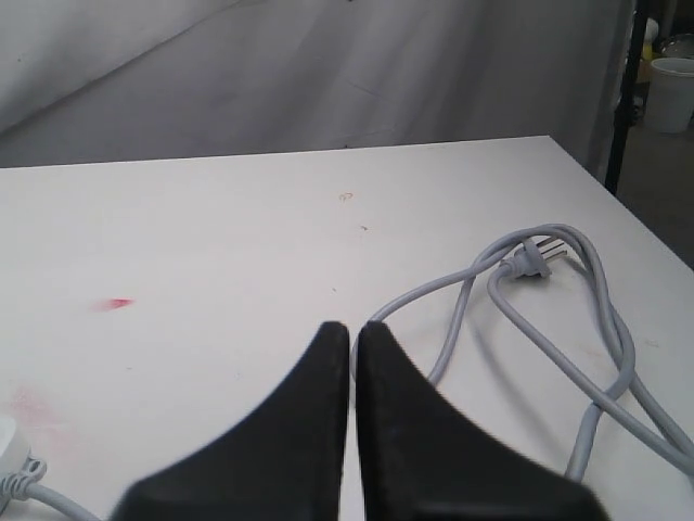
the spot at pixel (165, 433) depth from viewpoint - 32.5 cm
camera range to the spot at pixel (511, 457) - 6.6 cm
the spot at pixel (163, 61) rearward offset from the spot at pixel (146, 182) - 25.0 cm
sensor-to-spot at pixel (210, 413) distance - 33.8 cm
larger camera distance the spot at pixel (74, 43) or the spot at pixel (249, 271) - the spot at pixel (74, 43)
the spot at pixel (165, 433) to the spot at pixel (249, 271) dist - 16.7 cm
